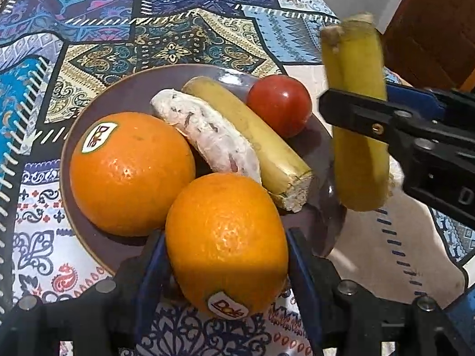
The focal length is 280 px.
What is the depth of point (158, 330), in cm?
12.6
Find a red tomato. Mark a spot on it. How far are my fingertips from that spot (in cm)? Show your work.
Where the fingertips would meet: at (228, 235), depth ≈ 13.1 cm
Red tomato: at (278, 99), depth ≈ 18.5 cm
Ahead = object depth - fingertip depth = 18.5 - 13.1 = 5.4 cm
Right of the fingertips ≈ 3.5 cm
Down from the fingertips ≈ -7.9 cm
Distance = √(ahead² + right² + down²) = √(5.4² + 3.5² + (-7.9)²) = 10.2 cm
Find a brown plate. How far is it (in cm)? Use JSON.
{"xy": [321, 217], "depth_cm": 17.2}
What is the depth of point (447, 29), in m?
1.239
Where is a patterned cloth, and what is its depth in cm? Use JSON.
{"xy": [88, 10], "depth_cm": 28.0}
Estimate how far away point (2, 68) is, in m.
0.196
